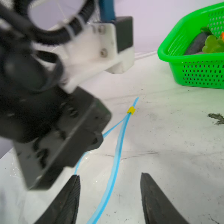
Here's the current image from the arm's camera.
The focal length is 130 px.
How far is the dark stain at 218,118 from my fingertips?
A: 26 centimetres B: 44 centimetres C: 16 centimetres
A
